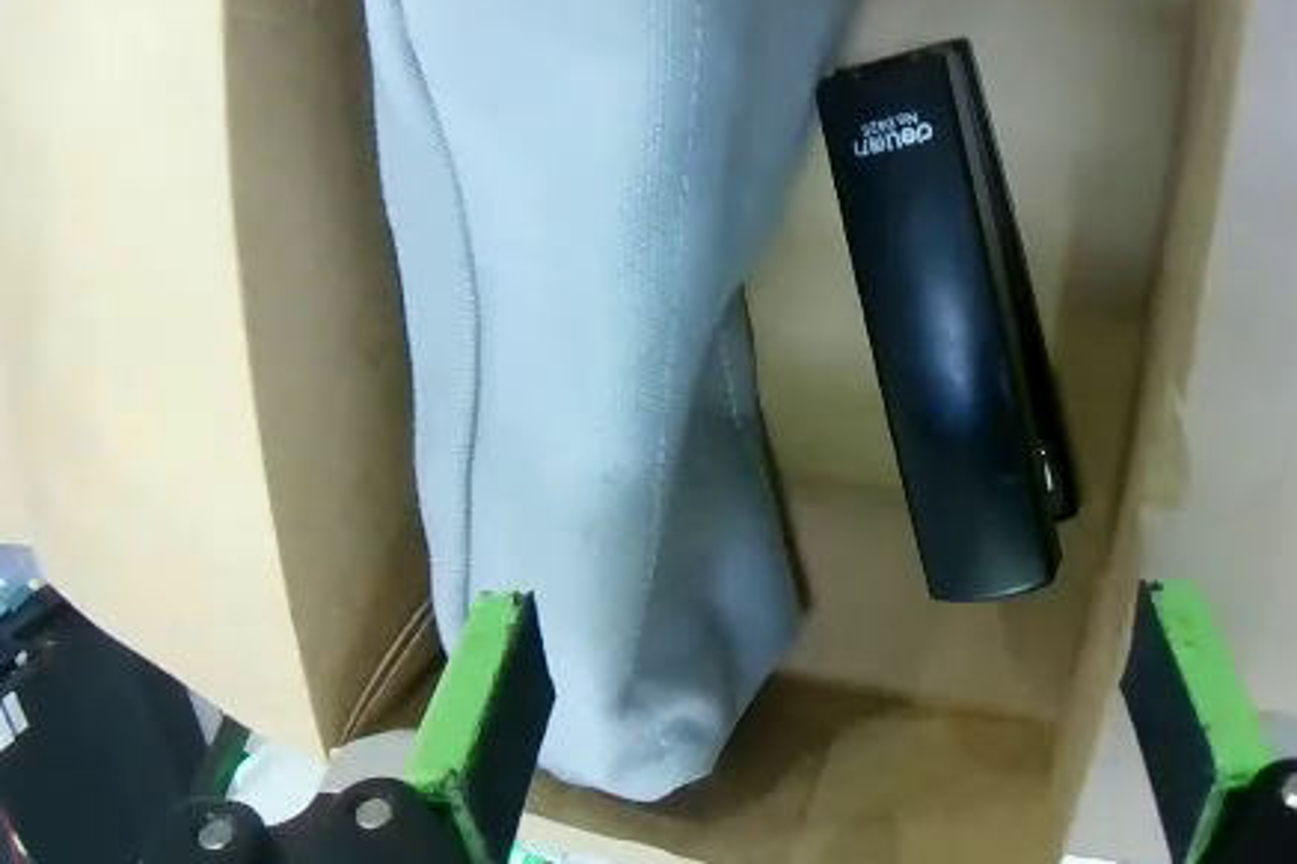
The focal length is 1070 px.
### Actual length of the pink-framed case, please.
The camera can't see the pink-framed case from here.

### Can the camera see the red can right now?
No

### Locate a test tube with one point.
I can't tell, because I don't see any test tube.

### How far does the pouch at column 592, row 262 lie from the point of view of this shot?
0.182 metres

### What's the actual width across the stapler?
0.038 metres

